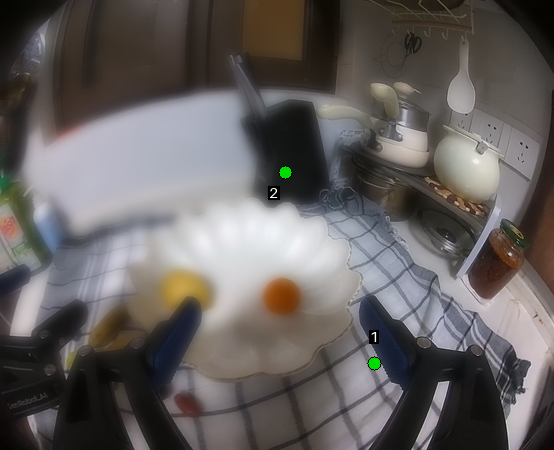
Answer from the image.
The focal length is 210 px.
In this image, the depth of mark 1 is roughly twenty-one centimetres.
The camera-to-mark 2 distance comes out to forty centimetres.
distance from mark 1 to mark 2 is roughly thirty-six centimetres
